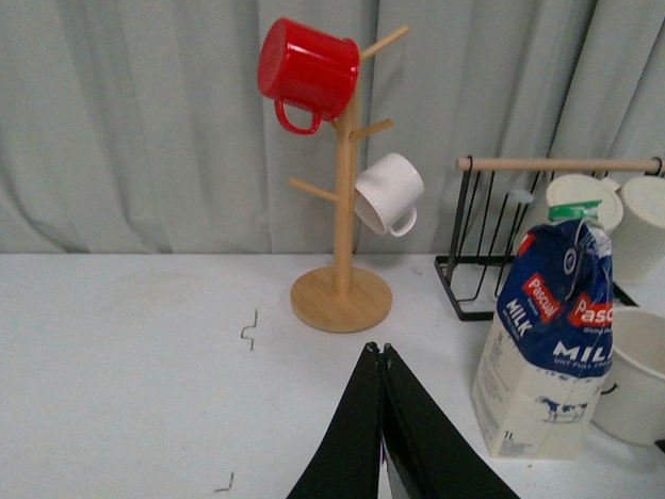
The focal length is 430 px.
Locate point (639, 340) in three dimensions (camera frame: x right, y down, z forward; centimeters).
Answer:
(29.5, 8.8, 40.4)

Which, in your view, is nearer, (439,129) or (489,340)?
(489,340)

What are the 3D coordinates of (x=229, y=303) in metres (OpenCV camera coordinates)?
(-0.129, 0.068, 0.533)

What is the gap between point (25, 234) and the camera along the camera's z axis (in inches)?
23.52

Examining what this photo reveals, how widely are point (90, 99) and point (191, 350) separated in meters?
0.30

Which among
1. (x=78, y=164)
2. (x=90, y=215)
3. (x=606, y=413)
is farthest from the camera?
(x=90, y=215)

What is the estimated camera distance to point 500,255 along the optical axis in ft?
2.06

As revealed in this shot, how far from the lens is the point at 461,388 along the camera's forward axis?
42.4 centimetres

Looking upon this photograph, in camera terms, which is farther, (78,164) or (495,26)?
(78,164)

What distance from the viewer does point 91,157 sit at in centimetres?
51.6

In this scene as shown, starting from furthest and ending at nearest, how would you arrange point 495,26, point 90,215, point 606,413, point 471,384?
1. point 90,215
2. point 495,26
3. point 471,384
4. point 606,413

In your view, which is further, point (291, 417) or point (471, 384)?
point (471, 384)

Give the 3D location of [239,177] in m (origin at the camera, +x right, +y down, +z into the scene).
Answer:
(-0.119, -0.092, 0.546)

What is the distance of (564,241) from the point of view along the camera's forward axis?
29.3 cm

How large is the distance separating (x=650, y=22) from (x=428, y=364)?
1.396ft

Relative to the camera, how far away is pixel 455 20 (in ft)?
1.48

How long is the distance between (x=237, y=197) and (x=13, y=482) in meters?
0.37

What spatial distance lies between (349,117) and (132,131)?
27.5 centimetres

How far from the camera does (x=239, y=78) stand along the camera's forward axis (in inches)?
18.88

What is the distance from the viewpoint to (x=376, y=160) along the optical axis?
0.53 m

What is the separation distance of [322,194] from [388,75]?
0.16 meters

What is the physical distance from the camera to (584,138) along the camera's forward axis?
1.728 feet

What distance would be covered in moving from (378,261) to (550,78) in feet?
1.03
